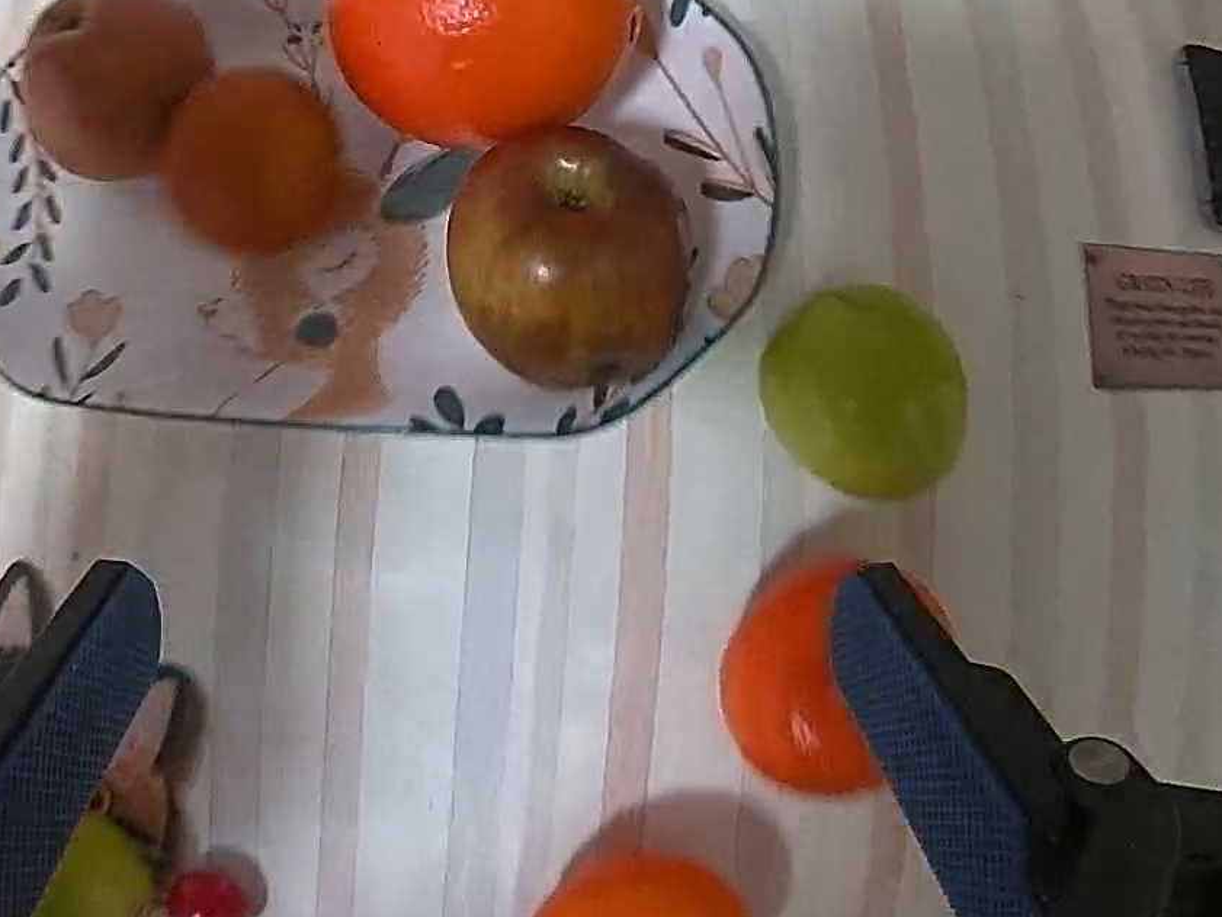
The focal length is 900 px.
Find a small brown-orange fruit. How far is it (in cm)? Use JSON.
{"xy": [252, 159], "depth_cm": 24.0}
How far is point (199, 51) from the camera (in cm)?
26.3
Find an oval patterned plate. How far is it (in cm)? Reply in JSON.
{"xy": [21, 340], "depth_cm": 27.1}
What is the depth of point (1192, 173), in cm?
25.0
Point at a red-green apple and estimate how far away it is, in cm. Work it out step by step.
Location: (571, 257)
Edge pixels: (556, 390), (581, 127)
Apparent size = sqrt((581 - 556)^2 + (390 - 127)^2) = 264 px
Actual size: about 6.6 cm
Distance = focal length * actual size / apparent size = 900 * 6.6 / 264 = 22.5 cm
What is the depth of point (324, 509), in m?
0.267
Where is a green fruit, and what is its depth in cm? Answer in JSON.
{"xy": [859, 390], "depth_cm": 21.0}
